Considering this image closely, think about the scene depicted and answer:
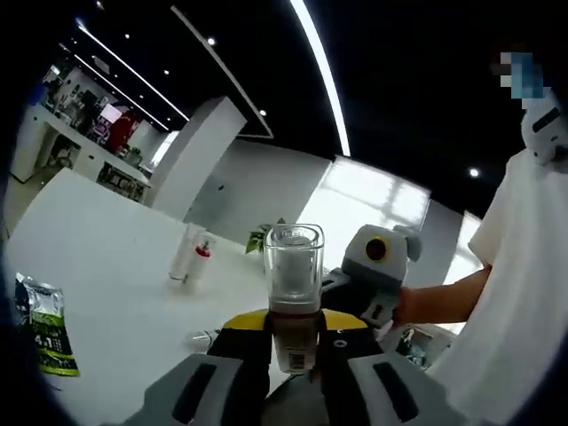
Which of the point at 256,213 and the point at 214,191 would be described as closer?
the point at 256,213

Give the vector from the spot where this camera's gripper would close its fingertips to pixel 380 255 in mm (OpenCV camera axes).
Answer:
(93, -18, 51)

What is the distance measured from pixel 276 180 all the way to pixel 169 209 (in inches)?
71.71

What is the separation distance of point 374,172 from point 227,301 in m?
2.766

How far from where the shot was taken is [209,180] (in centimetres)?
344.2

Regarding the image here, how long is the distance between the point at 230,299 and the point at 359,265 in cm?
49.5

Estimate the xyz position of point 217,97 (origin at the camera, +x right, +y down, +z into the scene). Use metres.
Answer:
(-1.317, -2.237, 2.573)

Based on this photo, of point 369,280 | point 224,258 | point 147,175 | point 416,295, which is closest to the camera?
point 369,280

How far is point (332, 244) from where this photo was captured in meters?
2.494

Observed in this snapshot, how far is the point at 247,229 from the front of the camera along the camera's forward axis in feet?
9.520

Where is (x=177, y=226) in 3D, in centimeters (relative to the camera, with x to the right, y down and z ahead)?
(-68.4, 1.9, 97.4)

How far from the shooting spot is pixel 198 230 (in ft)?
1.401

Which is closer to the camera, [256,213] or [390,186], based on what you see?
[390,186]

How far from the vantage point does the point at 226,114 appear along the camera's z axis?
2.619 m

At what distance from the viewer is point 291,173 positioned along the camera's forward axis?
117.39 inches

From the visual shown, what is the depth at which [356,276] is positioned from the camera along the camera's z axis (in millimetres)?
195

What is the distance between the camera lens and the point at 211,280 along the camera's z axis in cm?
60.7

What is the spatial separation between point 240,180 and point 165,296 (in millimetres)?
3107

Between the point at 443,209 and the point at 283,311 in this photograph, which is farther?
the point at 443,209

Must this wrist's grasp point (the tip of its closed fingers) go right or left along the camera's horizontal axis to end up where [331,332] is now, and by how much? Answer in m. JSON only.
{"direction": "right", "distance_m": 0.022}

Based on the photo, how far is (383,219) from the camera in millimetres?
2395

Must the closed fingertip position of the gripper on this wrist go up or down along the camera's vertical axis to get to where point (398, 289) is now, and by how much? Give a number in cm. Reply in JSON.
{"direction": "down", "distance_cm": 1.9}

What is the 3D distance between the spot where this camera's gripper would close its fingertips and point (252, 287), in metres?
0.719

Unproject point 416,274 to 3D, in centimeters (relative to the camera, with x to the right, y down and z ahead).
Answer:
(164.9, 67.6, 202.6)

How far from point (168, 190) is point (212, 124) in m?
1.251

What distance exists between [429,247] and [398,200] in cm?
82.5

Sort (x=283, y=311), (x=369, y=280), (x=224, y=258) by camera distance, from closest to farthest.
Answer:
(x=283, y=311) → (x=369, y=280) → (x=224, y=258)
